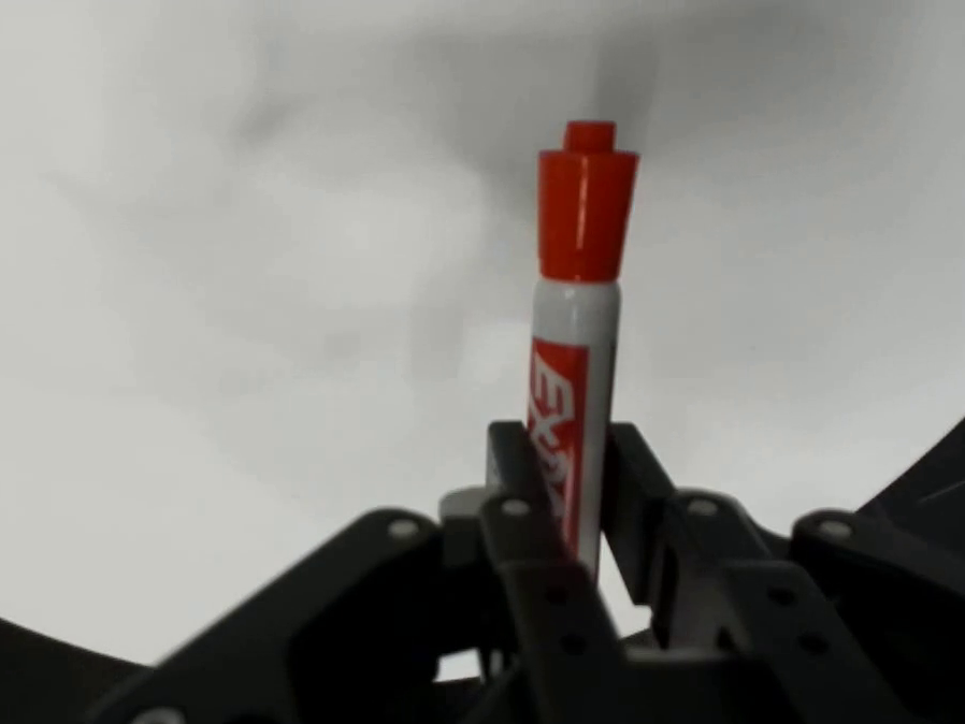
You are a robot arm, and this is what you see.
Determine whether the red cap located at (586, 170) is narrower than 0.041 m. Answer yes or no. yes
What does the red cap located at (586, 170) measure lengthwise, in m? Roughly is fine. 0.03
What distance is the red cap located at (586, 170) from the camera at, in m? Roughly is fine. 0.14
